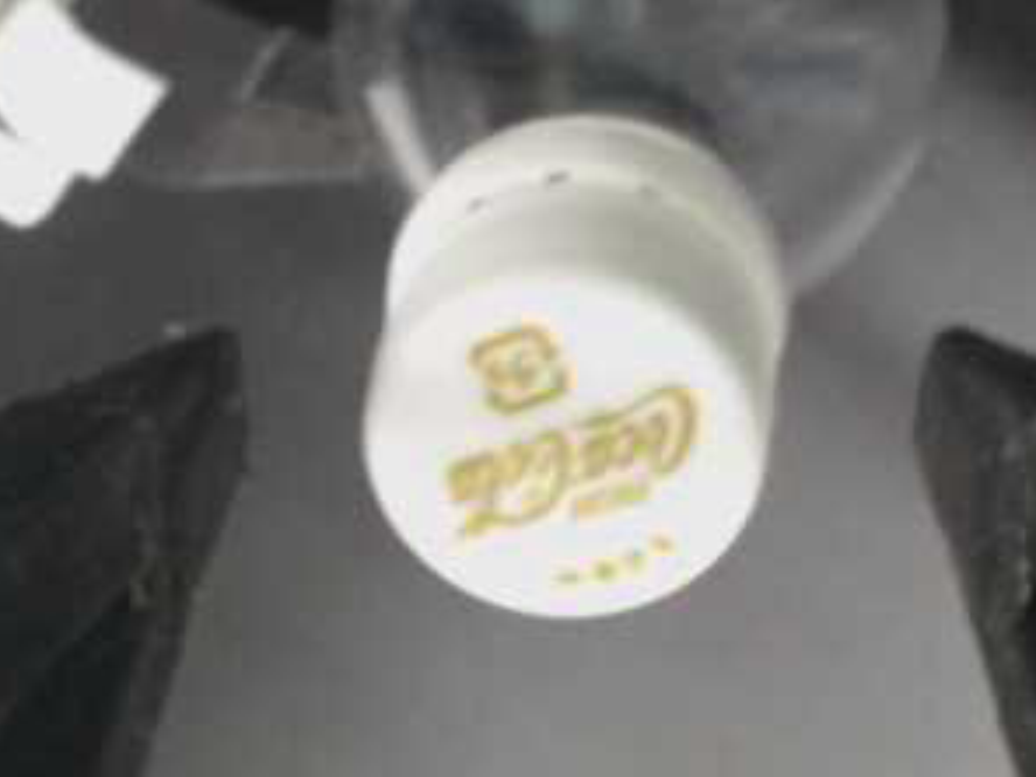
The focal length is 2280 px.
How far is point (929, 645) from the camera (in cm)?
39.5
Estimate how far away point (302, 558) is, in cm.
40.1
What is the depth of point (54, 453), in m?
0.122
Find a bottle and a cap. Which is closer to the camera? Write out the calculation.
Bottle: pixel (642, 5), depth ~ 21.7 cm
Cap: pixel (589, 292), depth ~ 16.3 cm
Depths: 16.3 < 21.7
Closer to the camera: cap
